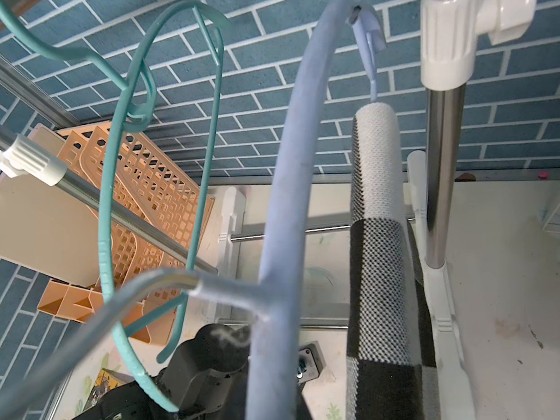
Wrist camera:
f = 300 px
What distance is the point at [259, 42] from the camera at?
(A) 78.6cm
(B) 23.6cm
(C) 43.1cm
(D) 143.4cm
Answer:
(C)
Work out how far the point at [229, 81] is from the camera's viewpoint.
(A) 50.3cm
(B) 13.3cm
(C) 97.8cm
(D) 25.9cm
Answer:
(A)
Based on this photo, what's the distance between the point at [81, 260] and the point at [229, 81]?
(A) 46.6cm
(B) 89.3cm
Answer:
(A)
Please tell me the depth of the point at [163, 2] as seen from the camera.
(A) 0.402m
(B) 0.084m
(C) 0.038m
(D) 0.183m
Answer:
(A)
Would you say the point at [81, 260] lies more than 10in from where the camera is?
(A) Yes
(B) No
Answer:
(A)
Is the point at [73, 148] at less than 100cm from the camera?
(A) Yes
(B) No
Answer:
(A)
